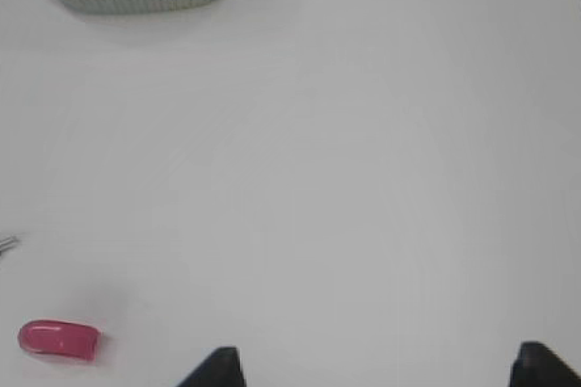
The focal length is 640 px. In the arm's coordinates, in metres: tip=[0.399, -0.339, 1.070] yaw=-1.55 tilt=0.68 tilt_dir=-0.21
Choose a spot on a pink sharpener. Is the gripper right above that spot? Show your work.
Pink sharpener: at (60, 339)
Where the gripper would land: (282, 380)
Gap right in the image ≈ -0.123 m
Gap up in the image ≈ 0.024 m
Image right, in the arm's axes = (cos(yaw), sin(yaw)) = (cos(-1.55), sin(-1.55)) = (0.021, -1.000)
Image up, in the arm's axes = (-sin(yaw), cos(yaw)) = (1.000, 0.021)
Move = gap right × image right + gap up × image up = -0.123 × (0.021, -1.000) + 0.024 × (1.000, 0.021) = (0.021, 0.124) m
Target = tip + move = (0.399, -0.339) + (0.021, 0.124) = (0.420, -0.215) m
Length of the move = √(0.021² + 0.124²) = 0.126 m
Lined up (within 0.02 m)? 0.126 ≥ 0.02, so no
